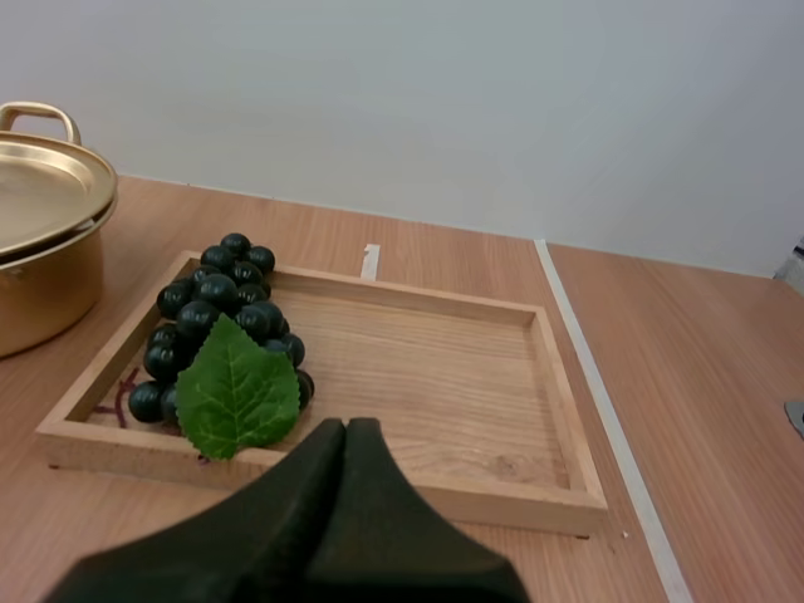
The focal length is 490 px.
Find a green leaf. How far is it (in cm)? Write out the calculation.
Location: (235, 390)
Endpoints: (199, 451), (270, 351)
Size in the image = sqrt((270 - 199)^2 + (451 - 351)^2) = 123 px
True size: about 5.2 cm
Distance = focal length * true size / size in the image = 490 * 5.2 / 123 = 20.7 cm
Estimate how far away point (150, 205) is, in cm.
42.9
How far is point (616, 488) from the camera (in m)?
0.268
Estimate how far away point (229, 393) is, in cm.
21.5
